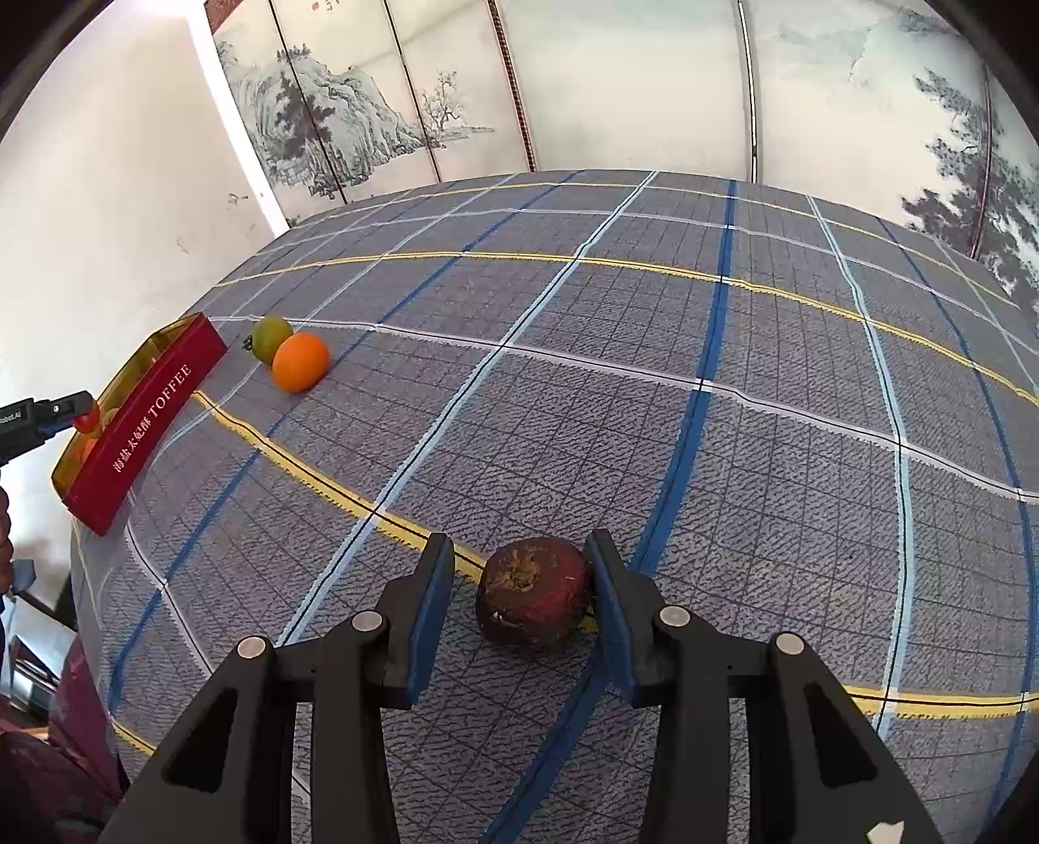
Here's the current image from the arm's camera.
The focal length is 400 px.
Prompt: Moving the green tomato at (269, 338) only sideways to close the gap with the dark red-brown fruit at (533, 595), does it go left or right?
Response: Right.

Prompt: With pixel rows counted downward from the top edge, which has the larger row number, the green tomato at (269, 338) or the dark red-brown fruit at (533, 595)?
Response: The dark red-brown fruit.

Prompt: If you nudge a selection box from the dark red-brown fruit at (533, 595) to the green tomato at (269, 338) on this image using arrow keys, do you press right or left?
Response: Left.

